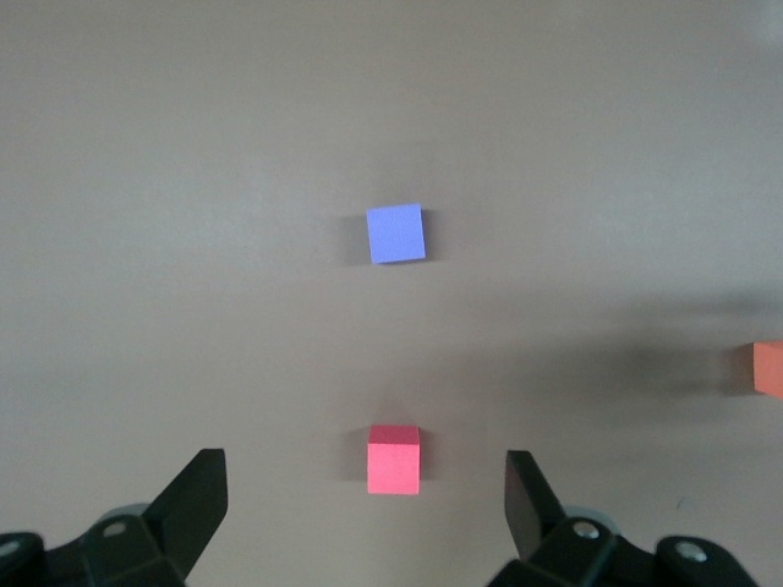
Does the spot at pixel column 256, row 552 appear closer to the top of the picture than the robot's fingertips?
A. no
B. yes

A

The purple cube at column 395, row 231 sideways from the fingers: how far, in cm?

1.0 centimetres to the right

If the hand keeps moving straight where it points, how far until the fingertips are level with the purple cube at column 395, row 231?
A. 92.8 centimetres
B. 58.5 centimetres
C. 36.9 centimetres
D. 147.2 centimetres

C

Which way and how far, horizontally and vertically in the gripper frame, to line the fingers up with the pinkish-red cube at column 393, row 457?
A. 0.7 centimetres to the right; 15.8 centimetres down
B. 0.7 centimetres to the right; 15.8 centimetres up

A

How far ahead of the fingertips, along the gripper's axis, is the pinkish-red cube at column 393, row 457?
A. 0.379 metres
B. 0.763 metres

A

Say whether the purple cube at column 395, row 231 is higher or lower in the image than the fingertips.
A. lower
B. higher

B

